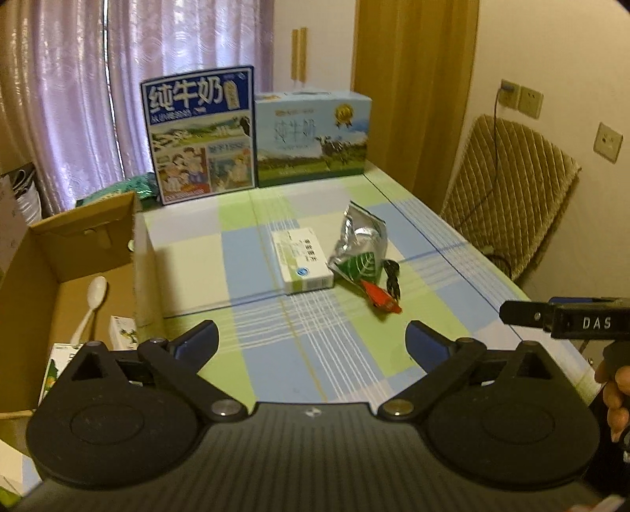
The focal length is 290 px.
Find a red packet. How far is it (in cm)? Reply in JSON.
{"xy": [380, 299], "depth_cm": 35.8}
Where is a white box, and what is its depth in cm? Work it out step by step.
Pixel: (303, 262)
Endpoints: (278, 266), (324, 253)
Size in the image = √((324 − 278)² + (266 − 253)²) = 48 px
Actual size ≈ 7.3 cm
Depth = focal length × actual size ÷ size in the image = 290 × 7.3 ÷ 48 = 44.1 cm
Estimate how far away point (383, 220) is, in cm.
54.6
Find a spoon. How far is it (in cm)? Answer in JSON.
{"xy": [93, 299], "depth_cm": 35.3}
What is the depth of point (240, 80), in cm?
48.9
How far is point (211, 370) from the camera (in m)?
0.310
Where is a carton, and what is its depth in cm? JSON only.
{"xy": [79, 252], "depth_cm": 37.0}
